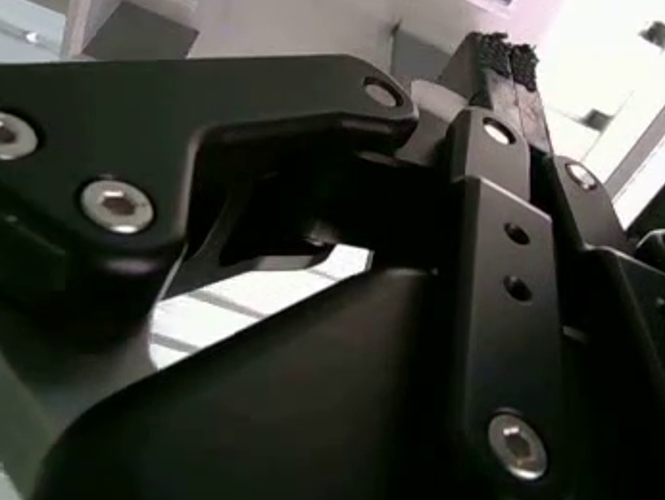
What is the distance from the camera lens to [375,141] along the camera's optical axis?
0.372 ft

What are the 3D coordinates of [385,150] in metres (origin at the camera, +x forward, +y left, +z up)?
(0.116, -0.008, 0.015)

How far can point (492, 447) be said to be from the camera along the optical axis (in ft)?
0.220

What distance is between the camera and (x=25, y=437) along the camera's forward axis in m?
0.071

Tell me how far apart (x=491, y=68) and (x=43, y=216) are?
10.5cm

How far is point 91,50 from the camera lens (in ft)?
0.785

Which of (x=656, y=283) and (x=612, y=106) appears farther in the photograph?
(x=612, y=106)

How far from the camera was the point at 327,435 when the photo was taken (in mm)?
71

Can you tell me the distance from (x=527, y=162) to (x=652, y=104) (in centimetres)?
17.7

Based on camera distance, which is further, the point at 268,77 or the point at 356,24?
the point at 356,24

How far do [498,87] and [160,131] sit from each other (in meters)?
0.080

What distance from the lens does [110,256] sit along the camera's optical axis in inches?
2.85

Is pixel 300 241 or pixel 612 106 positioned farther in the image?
pixel 612 106

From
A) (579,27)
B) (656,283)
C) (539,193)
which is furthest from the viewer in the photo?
(579,27)

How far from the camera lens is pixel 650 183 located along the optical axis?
0.963 feet

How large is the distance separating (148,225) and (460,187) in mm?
46

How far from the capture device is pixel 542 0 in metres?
0.245

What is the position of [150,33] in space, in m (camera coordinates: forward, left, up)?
(0.257, 0.059, 0.071)

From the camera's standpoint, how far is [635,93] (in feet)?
0.885

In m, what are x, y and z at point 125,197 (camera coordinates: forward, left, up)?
(0.079, 0.020, 0.005)

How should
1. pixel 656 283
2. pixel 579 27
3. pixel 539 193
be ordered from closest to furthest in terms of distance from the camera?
pixel 656 283, pixel 539 193, pixel 579 27

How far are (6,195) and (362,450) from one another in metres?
0.040

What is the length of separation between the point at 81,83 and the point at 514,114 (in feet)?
0.263
